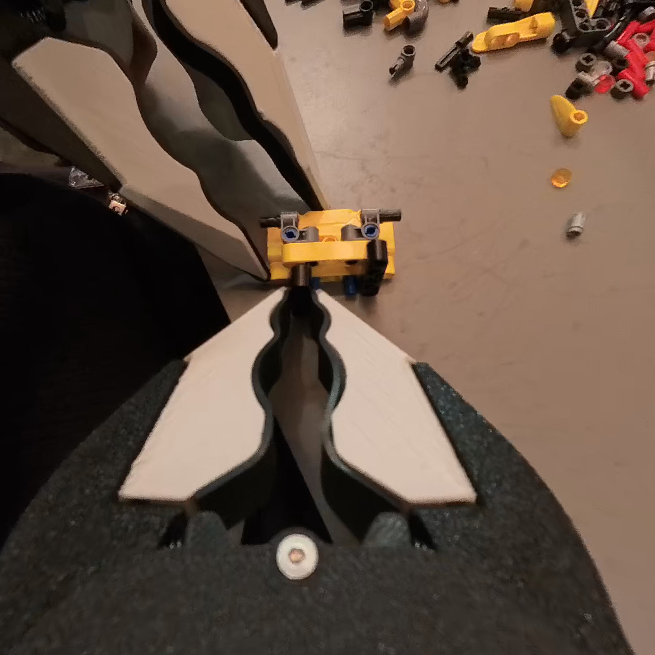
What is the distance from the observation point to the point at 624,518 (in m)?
0.142

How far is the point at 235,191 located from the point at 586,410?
18.2cm

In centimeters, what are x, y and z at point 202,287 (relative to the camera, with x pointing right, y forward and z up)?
(-6.2, 17.1, 2.0)

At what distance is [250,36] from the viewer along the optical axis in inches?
5.02

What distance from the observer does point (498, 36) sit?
0.186 m

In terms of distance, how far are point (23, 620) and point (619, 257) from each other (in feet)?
0.716

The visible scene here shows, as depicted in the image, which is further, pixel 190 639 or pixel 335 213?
pixel 335 213

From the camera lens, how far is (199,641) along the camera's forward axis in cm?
4.3

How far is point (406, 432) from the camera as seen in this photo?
0.253ft

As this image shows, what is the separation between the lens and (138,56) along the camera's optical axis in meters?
0.152

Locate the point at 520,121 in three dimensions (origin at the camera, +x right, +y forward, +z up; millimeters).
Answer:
(93, 184, 102)

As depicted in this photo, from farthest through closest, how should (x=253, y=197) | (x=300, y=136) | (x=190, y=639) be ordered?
1. (x=253, y=197)
2. (x=300, y=136)
3. (x=190, y=639)

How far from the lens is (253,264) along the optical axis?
0.150 meters

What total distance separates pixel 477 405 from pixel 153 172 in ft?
0.497

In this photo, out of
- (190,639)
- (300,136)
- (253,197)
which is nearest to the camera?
(190,639)

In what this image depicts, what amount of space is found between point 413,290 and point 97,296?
15.4 cm

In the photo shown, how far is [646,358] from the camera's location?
15.6 centimetres

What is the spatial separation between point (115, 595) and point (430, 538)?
4.7 cm

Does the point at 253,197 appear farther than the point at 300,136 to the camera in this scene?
Yes

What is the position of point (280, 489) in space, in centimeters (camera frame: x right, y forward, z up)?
(-2.0, 14.8, -6.7)

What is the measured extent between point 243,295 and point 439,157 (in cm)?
11.6

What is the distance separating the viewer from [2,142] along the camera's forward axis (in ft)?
2.261
